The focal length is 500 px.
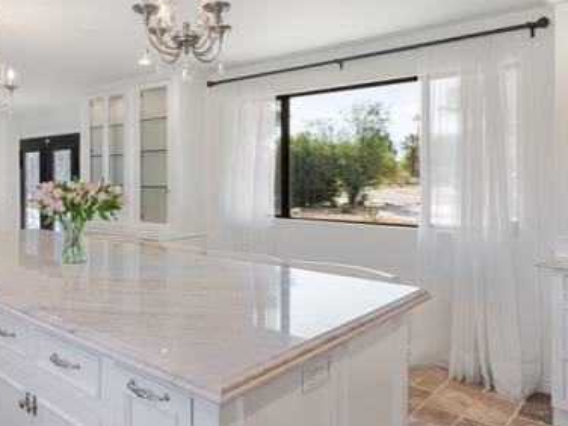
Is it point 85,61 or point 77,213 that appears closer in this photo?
point 77,213

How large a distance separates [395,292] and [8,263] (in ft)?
5.93

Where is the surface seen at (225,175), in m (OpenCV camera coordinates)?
(-0.58, -0.36, 4.72)

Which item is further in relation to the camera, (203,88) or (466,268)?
(203,88)

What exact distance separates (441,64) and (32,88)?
423cm

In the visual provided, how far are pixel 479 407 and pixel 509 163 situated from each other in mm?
1495

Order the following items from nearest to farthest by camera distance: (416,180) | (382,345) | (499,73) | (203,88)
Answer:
1. (382,345)
2. (499,73)
3. (416,180)
4. (203,88)

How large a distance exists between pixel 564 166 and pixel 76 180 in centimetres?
264

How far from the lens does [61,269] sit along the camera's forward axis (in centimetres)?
223

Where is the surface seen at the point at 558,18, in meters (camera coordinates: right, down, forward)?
(1.48, -1.08, 2.98)

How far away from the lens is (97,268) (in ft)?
7.61

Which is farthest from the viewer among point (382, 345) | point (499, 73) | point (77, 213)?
point (499, 73)

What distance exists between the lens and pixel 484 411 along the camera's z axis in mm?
3185

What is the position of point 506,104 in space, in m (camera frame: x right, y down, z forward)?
(1.38, -0.70, 3.41)

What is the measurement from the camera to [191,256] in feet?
9.04

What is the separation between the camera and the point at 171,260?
8.52ft

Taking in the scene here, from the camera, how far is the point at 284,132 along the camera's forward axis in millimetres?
4703

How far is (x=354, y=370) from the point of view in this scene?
1.69 m

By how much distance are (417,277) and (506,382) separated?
83 centimetres

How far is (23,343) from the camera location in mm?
1709

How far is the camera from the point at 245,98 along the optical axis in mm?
4549

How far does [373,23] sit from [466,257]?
1696 millimetres
